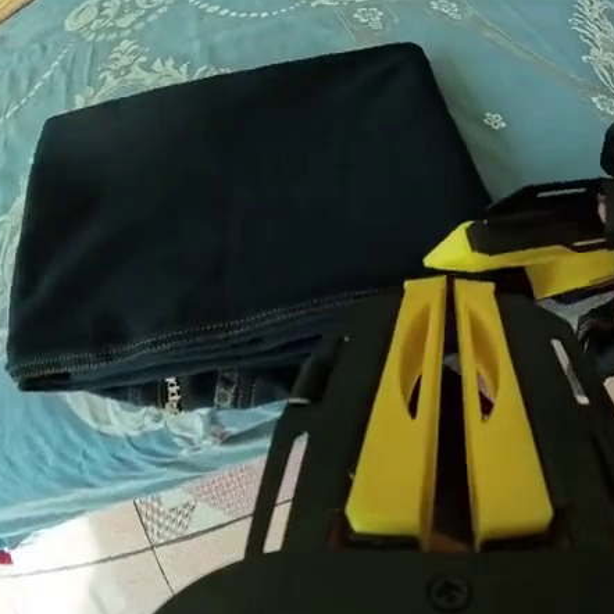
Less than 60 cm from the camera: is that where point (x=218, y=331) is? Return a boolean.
True
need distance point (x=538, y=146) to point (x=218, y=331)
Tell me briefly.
I get 48.3 cm.
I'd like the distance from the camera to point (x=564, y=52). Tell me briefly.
About 52.5 cm.
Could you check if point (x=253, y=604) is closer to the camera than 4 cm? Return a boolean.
False
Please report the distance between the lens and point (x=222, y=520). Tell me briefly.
Approximately 111.7 cm.
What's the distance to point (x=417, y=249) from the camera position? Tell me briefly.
Roughly 38.0 cm.
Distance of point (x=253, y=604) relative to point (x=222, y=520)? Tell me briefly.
It comes to 124.6 cm.
